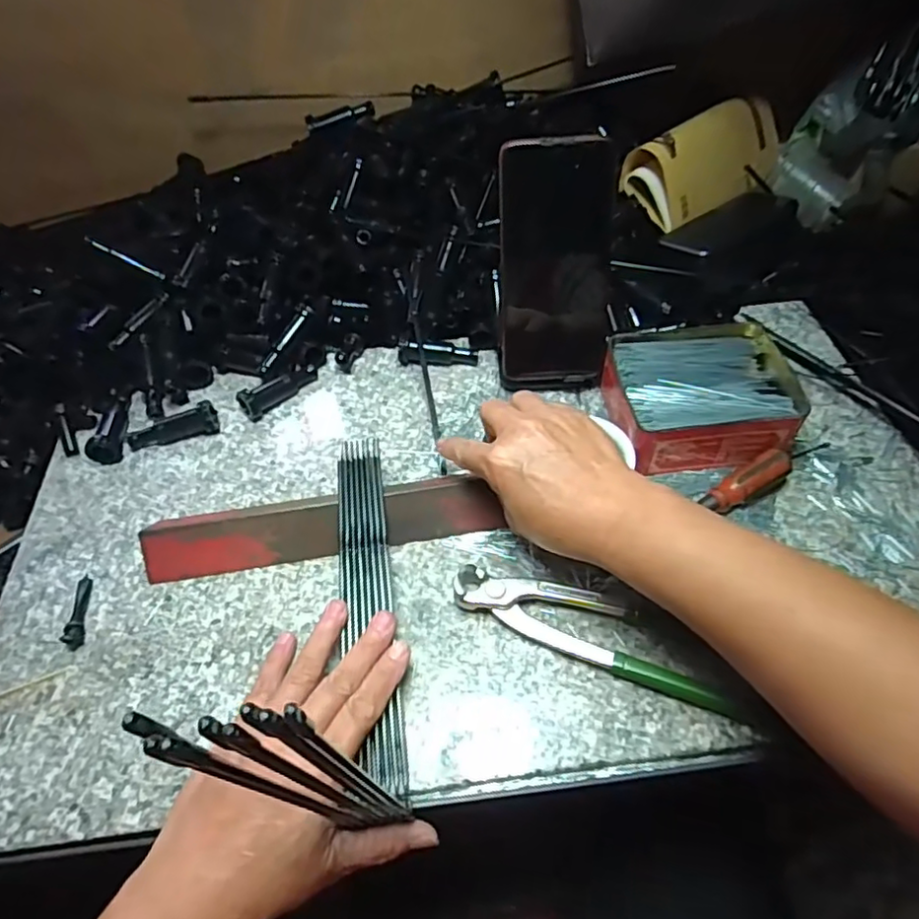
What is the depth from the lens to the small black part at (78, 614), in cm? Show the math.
Edge pixels: (92, 578), (69, 649)
True span parallel to the image plane ≈ 4.7 cm
Apparent span = √((92 − 69)² + (649 − 578)²) = 75 px
Focal length ≈ 620 px
Distance from the camera = focal length × true span / apparent span = 620 × 4.7 / 75 = 38.9 cm
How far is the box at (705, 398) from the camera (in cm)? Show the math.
Edge pixels: (602, 399), (807, 399)
True span parallel to the image plane ≈ 15.2 cm
Apparent span = 807 − 602 = 205 px
Distance from the camera = focal length × true span / apparent span = 620 × 15.2 / 205 = 46.0 cm
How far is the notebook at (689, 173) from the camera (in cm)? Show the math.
Edge pixels: (621, 192), (773, 114)
True span parallel to the image plane ≈ 15.6 cm
Apparent span = √((773 − 621)² + (192 − 114)²) = 171 px
Distance from the camera = focal length × true span / apparent span = 620 × 15.6 / 171 = 56.6 cm
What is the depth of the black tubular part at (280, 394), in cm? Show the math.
Edge pixels: (245, 415), (314, 368)
True span parallel to the image plane ≈ 6.7 cm
Apparent span = √((314 − 245)² + (415 − 368)²) = 83 px
Distance from the camera = focal length × true span / apparent span = 620 × 6.7 / 83 = 50.0 cm
